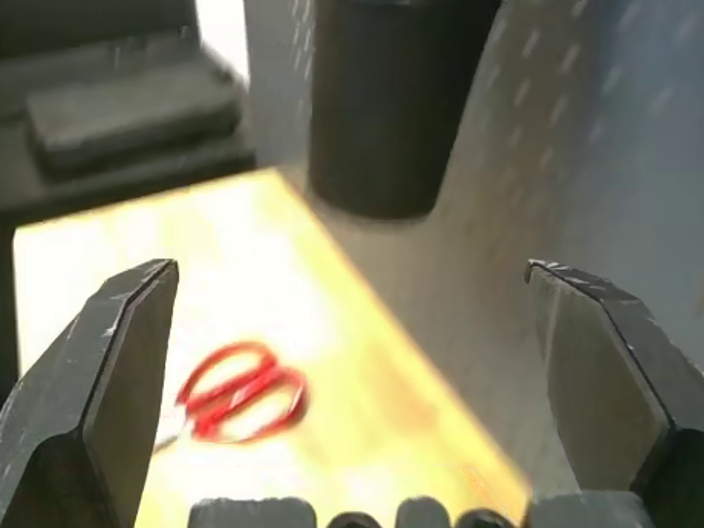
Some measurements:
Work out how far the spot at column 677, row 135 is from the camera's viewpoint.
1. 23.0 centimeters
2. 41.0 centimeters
1.
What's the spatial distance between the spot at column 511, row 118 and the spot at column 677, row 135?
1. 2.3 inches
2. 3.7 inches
2.
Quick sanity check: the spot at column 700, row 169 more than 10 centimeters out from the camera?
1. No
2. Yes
2.
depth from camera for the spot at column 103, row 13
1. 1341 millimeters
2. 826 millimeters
1.
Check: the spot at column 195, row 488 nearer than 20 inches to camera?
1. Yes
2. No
1.
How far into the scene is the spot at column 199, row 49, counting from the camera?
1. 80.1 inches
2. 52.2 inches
2.
